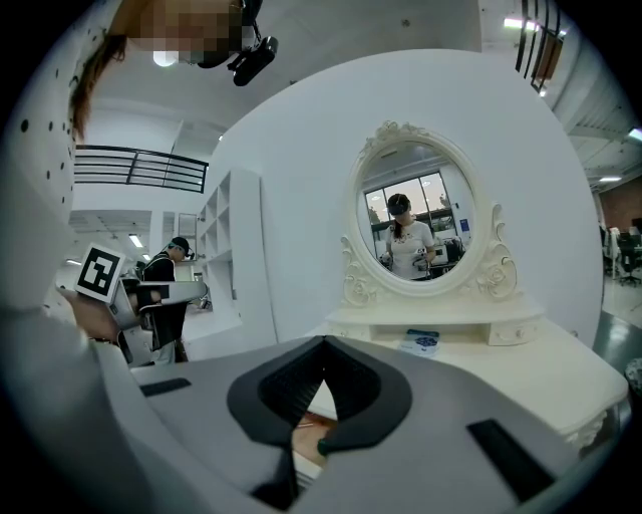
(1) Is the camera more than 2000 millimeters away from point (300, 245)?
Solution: Nope.
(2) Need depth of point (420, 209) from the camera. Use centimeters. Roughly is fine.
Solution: ~51 centimeters.
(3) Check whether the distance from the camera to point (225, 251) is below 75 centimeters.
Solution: Nope.
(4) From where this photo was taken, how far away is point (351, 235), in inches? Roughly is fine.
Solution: ~25 inches.
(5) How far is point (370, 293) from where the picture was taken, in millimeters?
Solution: ~593 millimeters.
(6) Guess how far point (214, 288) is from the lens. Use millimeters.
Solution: ~1337 millimeters.
